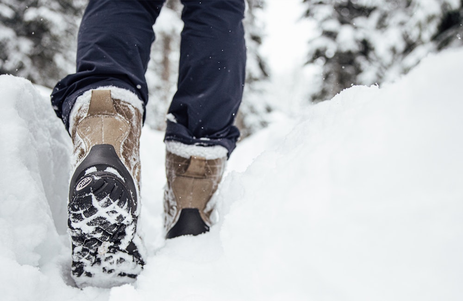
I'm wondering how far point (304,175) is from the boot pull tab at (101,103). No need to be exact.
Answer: Close to 37 cm.
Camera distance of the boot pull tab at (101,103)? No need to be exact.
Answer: Roughly 73 cm.
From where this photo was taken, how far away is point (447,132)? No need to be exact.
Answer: 50 cm, roughly.
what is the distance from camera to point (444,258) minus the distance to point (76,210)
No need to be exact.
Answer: Close to -14 cm.
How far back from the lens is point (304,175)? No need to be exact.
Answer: Approximately 58 cm.
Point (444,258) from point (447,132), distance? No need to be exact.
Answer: Close to 15 cm.
